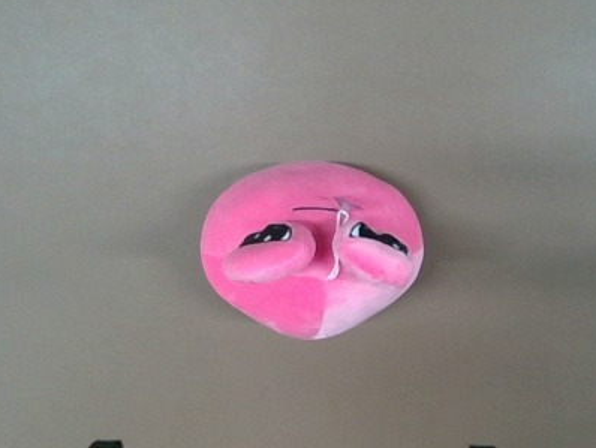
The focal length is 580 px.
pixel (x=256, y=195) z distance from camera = 49 centimeters
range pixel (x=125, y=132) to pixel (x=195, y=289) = 16 centimeters
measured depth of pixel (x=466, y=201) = 54 centimeters
